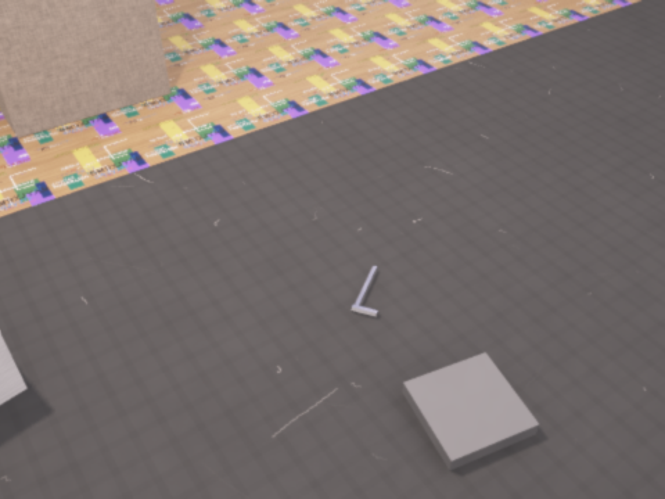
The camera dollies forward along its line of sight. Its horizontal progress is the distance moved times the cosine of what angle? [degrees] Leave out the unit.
42
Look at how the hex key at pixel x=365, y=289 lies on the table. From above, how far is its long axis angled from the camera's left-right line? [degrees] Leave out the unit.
70
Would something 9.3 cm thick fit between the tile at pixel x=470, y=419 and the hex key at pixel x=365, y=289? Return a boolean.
false
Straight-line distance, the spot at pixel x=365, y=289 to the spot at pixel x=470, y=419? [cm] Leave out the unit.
11.1
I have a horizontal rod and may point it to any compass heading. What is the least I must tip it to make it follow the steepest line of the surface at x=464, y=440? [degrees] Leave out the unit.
0
